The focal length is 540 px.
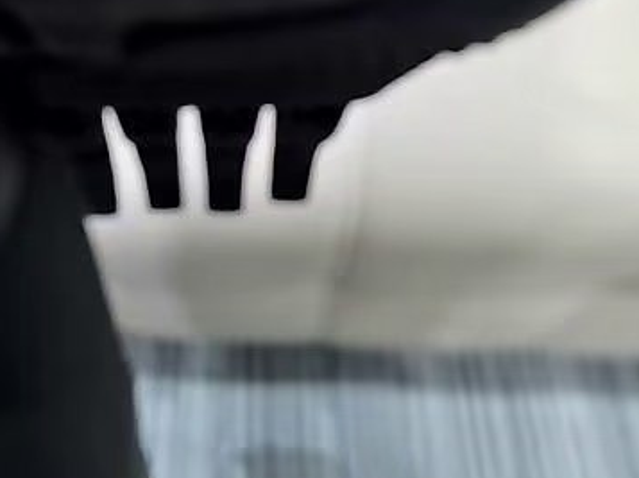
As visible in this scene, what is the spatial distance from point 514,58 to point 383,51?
0.222 m

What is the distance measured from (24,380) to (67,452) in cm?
1.9

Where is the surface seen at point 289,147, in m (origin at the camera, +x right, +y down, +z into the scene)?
(-0.006, -0.019, 0.110)

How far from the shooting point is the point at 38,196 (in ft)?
0.227

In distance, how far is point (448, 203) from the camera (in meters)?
0.278

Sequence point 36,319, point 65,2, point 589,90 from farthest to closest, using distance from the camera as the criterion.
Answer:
point 589,90
point 36,319
point 65,2

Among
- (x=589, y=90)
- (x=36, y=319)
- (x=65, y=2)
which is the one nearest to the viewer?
(x=65, y=2)

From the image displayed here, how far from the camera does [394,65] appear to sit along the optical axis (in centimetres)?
7.0

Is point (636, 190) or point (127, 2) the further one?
point (636, 190)

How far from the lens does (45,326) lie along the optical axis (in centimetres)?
7.4

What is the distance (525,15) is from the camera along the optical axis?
0.218ft

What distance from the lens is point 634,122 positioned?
10.27 inches

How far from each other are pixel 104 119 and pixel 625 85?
0.250 metres

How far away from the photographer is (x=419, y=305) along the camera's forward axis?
0.387m

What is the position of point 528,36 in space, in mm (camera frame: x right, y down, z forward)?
(95, -94, 268)

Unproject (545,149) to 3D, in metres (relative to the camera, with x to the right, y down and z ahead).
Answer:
(0.098, -0.041, 0.263)

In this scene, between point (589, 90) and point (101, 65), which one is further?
point (589, 90)

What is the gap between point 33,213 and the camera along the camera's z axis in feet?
0.224

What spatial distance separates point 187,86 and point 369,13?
0.024 metres

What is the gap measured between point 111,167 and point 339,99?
5.1 cm

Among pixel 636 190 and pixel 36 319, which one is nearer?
pixel 36 319

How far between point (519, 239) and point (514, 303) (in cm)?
9.7

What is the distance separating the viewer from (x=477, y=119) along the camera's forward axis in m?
0.262
